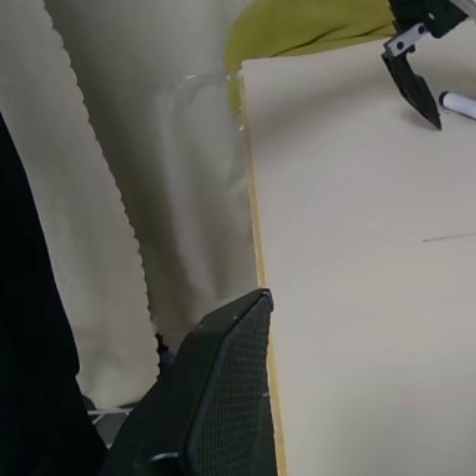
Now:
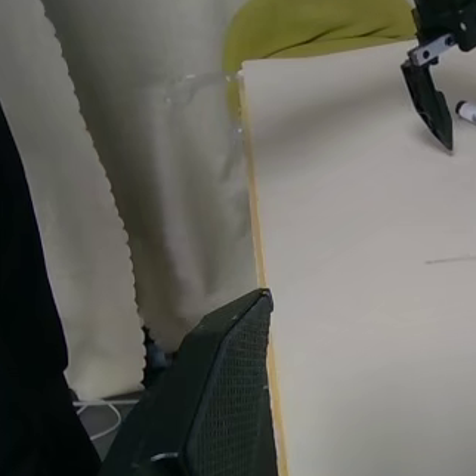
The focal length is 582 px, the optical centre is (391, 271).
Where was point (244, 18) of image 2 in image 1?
[245, 22]
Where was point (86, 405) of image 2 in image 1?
[103, 414]
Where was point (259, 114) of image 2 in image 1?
[254, 108]
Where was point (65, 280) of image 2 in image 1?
[78, 289]
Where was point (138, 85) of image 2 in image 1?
[143, 93]
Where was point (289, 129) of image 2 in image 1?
[286, 122]
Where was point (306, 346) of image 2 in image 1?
[300, 324]
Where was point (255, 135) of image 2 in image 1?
[253, 129]
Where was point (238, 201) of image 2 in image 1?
[246, 206]
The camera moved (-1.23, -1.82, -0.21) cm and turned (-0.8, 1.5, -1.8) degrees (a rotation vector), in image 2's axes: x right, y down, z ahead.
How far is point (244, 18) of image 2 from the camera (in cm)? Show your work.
Match in image 1: (245, 22)
Lens distortion: small
Corrected for the turn = (245, 22) rotated by (0.8, -1.5, 1.8) degrees = (236, 6)
Disparity in y = 6 − 18 = -12 px
Pixels from centre = 6 − 271 = -265 px
Depth = (focal length × move down − pixels from centre × move ahead) ÷ disparity = (582 × (-1.82) − (-265) × (-0.21)) ÷ (-12) = (-1059.24 − 55.65) ÷ (-12) = -1114.89 ÷ (-12) = 92.9 cm
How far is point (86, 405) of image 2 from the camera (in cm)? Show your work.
Match in image 1: (103, 414)
Lens distortion: small
Corrected for the turn = (103, 414) rotated by (0.8, -1.5, 1.8) degrees = (80, 398)
Disparity in y = 398 − 405 = -7 px, too small to triangulate
Estimated depth ≈ 129.5 cm
